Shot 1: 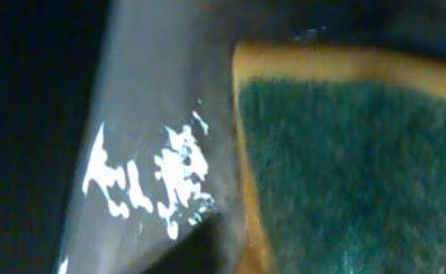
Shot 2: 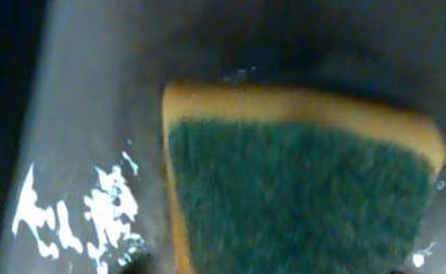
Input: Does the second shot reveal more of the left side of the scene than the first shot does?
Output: no
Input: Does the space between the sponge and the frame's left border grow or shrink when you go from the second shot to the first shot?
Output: grow
